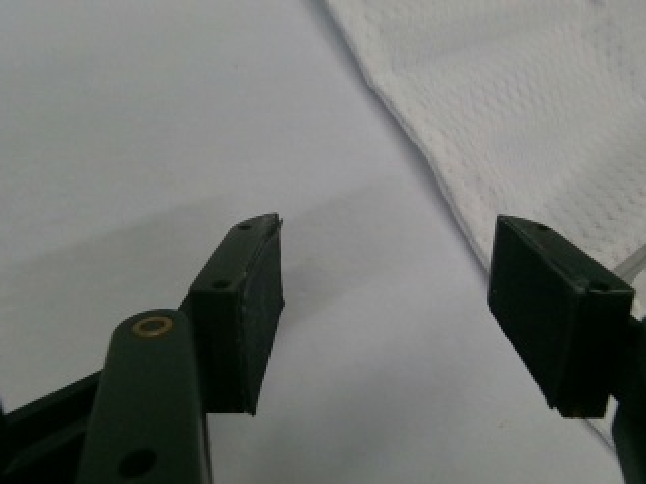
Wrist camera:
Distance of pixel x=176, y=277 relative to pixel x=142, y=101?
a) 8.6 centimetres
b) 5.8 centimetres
b
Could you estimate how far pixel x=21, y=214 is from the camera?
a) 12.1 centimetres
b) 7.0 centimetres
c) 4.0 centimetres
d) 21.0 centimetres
a
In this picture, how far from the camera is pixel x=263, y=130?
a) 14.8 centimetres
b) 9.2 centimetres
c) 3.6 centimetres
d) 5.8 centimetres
a
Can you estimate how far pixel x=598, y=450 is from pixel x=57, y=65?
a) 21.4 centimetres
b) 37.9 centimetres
a
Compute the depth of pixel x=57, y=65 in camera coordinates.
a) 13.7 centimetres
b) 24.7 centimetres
a
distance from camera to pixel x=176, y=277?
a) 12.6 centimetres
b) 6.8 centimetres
a
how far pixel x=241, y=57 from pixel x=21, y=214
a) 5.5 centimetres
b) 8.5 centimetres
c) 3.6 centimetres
b
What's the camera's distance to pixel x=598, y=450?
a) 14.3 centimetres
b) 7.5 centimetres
a
